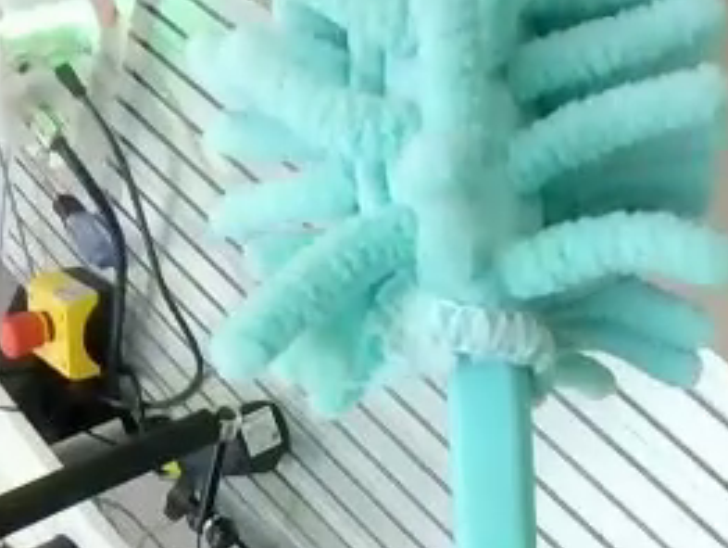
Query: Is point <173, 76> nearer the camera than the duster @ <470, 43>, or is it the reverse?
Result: Weighing point <173, 76> against the duster @ <470, 43> for camera distance, the nearer is the duster @ <470, 43>.
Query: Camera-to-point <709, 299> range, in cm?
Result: The range from the camera to point <709, 299> is 32.7 centimetres.
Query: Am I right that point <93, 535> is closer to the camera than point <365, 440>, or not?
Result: nope
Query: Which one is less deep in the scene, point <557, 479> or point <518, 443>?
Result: Between point <557, 479> and point <518, 443>, the lens is nearest to point <518, 443>.
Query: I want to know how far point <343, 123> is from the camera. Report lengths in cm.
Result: The range from the camera to point <343, 123> is 11.5 centimetres.
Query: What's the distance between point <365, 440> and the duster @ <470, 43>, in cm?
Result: Measured point to point, point <365, 440> and the duster @ <470, 43> are 60.5 centimetres apart.
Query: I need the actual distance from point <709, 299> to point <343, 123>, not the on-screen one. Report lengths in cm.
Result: The 3D distance between point <709, 299> and point <343, 123> comes to 24.5 centimetres.
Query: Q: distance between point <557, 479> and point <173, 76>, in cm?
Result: The segment joining point <557, 479> and point <173, 76> has a length of 41.1 centimetres.
